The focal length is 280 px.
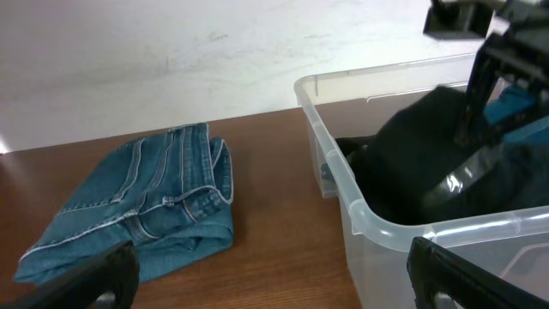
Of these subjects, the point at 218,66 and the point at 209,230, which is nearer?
the point at 209,230

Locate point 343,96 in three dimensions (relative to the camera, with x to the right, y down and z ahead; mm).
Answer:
(88, -76, 362)

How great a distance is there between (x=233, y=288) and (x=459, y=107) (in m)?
0.27

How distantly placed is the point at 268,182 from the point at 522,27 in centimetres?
31.1

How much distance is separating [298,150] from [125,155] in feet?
0.87

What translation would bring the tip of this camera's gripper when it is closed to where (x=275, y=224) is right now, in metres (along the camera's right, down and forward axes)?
(0.001, 0.050, 0.240)

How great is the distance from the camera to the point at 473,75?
0.710 ft

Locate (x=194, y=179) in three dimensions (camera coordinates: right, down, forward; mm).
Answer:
(-96, 29, 330)

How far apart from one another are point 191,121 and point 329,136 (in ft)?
1.53

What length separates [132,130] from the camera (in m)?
0.62

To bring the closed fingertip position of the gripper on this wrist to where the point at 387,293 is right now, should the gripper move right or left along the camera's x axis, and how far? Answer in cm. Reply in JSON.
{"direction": "right", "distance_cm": 8.2}

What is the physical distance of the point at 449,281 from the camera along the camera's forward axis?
0.07 metres

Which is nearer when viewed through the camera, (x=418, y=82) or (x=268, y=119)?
(x=418, y=82)

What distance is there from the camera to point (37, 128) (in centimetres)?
60.3

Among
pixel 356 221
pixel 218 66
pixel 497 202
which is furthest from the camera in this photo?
pixel 218 66

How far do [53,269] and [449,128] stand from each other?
411 mm

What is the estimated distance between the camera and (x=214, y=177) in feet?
1.12

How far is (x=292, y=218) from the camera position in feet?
1.12

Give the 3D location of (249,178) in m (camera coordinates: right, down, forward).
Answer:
(-0.040, 0.036, 0.422)

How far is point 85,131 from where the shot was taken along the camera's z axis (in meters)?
0.62

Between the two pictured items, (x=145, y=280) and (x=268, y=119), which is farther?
(x=268, y=119)

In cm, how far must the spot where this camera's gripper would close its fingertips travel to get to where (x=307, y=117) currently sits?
19.1

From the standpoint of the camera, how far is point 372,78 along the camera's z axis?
35.3 cm

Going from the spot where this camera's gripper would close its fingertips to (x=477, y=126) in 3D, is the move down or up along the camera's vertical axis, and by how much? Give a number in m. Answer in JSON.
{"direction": "up", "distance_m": 0.057}

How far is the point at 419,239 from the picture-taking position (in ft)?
0.30

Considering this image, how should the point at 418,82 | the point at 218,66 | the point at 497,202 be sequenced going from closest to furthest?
the point at 497,202
the point at 418,82
the point at 218,66

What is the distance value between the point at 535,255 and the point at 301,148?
0.34 metres
